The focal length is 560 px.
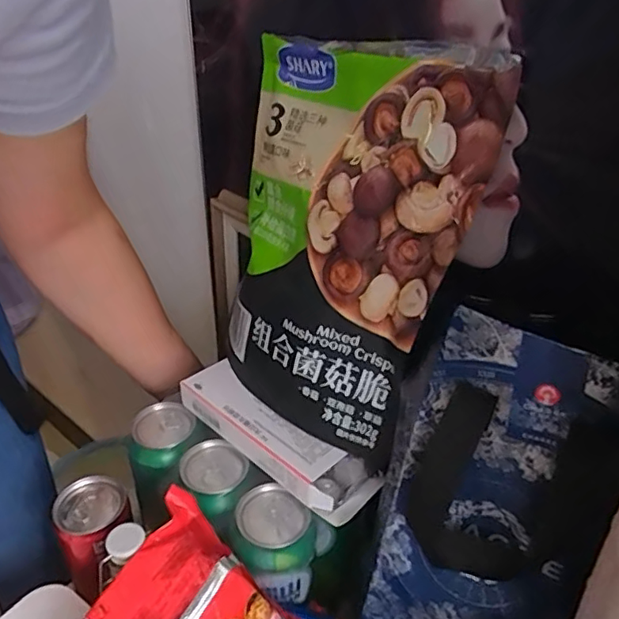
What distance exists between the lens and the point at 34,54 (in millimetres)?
282

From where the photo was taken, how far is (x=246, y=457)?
1.469ft

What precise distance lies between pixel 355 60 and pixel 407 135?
69 millimetres

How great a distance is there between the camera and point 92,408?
3.804 feet

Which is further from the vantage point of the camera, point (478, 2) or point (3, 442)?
point (3, 442)

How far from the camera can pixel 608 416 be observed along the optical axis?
292mm

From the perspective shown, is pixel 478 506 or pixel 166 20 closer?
pixel 478 506

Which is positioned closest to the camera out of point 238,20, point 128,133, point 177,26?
point 238,20

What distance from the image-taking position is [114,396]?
3.780 feet

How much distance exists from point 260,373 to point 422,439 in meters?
0.157

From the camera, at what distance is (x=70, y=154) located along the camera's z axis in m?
0.368

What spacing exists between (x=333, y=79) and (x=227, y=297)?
0.276m

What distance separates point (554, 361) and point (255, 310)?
0.774 ft

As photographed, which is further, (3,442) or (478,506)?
(3,442)

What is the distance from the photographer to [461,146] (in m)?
0.352

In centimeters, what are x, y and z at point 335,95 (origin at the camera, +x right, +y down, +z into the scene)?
(1.9, -15.9, 41.3)

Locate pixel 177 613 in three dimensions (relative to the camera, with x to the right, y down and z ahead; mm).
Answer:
(-85, 196, 358)

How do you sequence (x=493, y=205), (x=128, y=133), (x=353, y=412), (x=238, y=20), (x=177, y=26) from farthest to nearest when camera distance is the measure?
(x=128, y=133)
(x=177, y=26)
(x=238, y=20)
(x=353, y=412)
(x=493, y=205)

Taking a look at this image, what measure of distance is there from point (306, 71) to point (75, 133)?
0.179 metres

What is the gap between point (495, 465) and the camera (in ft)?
1.090

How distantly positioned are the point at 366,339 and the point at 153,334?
21.7 centimetres

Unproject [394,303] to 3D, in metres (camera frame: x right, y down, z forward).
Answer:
(0.059, -0.004, 0.388)

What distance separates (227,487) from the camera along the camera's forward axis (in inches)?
17.02
